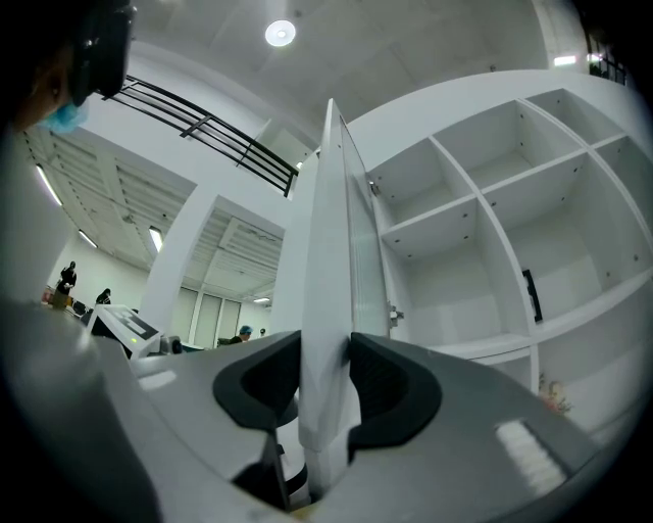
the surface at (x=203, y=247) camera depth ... 2.22 metres.
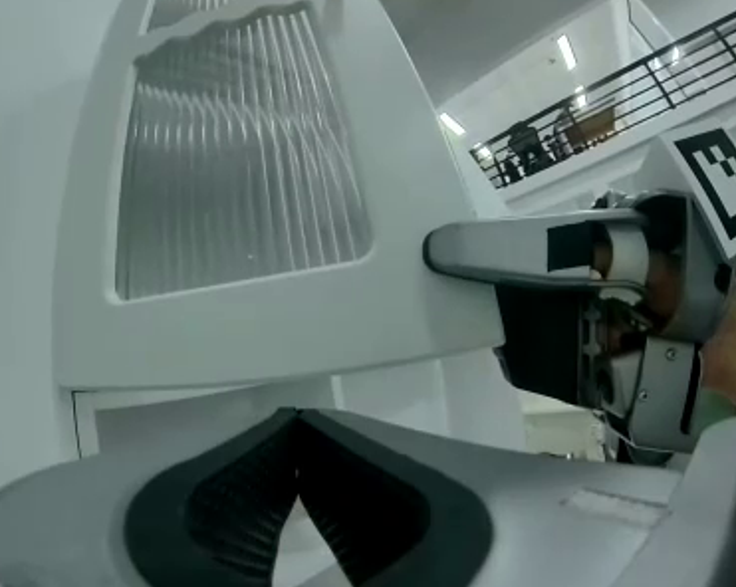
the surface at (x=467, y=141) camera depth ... 5.26 metres.
